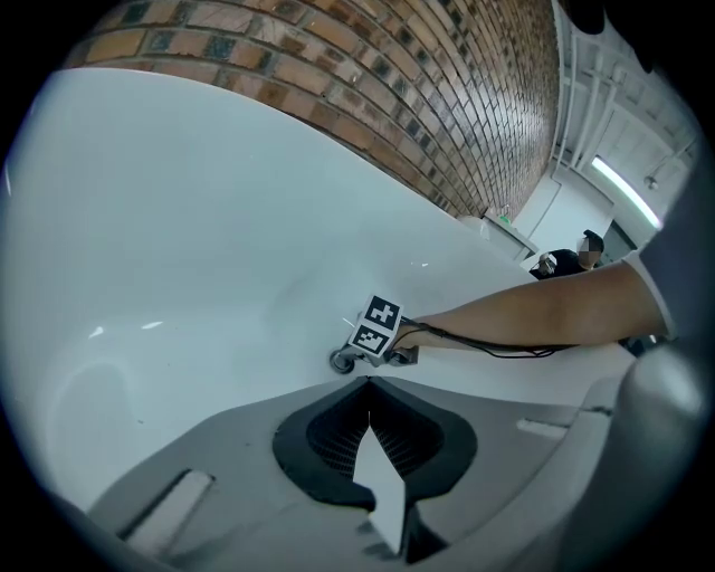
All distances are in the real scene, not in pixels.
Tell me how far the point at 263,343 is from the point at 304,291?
162mm

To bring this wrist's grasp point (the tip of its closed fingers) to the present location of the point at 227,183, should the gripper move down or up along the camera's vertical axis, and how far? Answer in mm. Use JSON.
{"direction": "up", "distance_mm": 227}

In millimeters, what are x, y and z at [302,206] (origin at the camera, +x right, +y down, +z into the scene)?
(-121, -169, 325)

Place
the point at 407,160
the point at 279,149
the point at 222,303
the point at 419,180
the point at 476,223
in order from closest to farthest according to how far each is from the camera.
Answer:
the point at 279,149 < the point at 222,303 < the point at 407,160 < the point at 419,180 < the point at 476,223

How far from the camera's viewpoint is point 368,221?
423 mm

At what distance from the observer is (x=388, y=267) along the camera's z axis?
0.480 metres

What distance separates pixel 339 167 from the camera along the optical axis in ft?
1.026

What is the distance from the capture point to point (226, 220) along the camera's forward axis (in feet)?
0.819

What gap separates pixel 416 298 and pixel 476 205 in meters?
0.959

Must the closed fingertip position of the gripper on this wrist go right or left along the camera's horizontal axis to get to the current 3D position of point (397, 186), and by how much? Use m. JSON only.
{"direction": "right", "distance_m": 0.088}

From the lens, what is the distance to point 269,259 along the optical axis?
34.8cm

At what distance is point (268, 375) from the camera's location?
299 mm

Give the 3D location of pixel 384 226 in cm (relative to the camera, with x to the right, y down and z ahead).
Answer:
(6.7, -16.4, 43.8)

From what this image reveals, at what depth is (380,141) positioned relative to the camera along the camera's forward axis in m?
0.362

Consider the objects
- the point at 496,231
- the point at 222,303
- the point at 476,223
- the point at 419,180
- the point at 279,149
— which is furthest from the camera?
the point at 496,231

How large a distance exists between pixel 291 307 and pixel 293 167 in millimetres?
313

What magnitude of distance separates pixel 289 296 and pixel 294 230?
0.530 feet

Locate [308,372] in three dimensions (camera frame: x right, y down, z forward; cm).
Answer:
(-11.7, 19.7, 35.5)

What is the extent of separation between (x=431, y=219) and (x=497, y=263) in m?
0.207

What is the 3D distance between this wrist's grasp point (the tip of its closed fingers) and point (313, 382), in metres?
0.312

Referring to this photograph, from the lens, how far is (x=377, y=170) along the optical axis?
36.3 centimetres

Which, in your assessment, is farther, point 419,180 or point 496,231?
point 496,231

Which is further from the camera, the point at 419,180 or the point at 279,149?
the point at 419,180

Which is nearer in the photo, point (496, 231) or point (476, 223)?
point (476, 223)

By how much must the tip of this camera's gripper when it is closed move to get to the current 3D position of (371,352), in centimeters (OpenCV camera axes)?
(1.2, 6.2, 17.4)

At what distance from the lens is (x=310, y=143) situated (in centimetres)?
25.2

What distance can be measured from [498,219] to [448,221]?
3.561 feet
